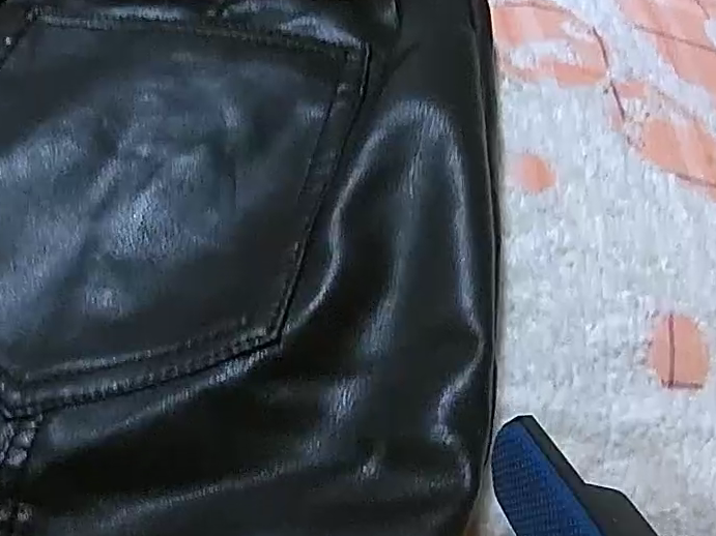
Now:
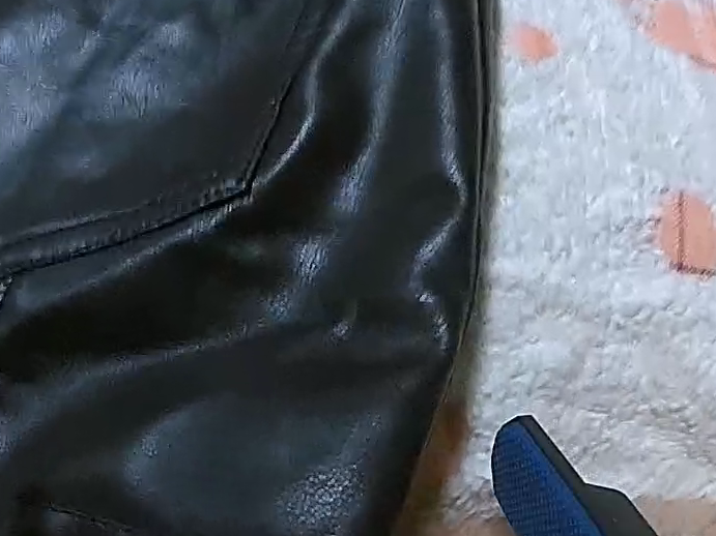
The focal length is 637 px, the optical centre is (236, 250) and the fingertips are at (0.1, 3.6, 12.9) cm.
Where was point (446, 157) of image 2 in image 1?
[464, 305]
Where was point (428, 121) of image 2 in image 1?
[446, 269]
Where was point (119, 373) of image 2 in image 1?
[156, 509]
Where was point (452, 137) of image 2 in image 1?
[469, 284]
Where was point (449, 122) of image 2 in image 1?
[466, 270]
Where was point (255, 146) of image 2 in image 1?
[282, 293]
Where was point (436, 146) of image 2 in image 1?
[455, 293]
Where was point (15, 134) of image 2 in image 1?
[35, 264]
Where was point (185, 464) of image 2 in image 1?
out of view
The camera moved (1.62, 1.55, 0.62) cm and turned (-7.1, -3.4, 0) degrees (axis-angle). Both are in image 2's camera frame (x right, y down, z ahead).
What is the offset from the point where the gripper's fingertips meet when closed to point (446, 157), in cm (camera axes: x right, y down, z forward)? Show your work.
Match in image 1: (464, 305)
Lens distortion: too large to triangulate
Depth by eye ≈ 13.5 cm
Right of the camera ≈ 4.7 cm
Down from the camera ≈ -2.0 cm
From the fingertips = (right, down, depth) - fingertips = (4.7, -2.0, 13.5) - (0.1, 3.6, 12.9) = (4.6, -5.6, 0.6) cm
Between the fingers? no
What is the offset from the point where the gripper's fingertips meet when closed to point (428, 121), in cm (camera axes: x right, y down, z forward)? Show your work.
Match in image 1: (446, 269)
Lens distortion: too large to triangulate
Depth by eye ≈ 14.0 cm
Right of the camera ≈ 4.4 cm
Down from the camera ≈ -3.0 cm
From the fingertips = (right, down, depth) - fingertips = (4.4, -3.0, 14.0) - (0.1, 3.6, 12.9) = (4.3, -6.6, 1.1) cm
Between the fingers? no
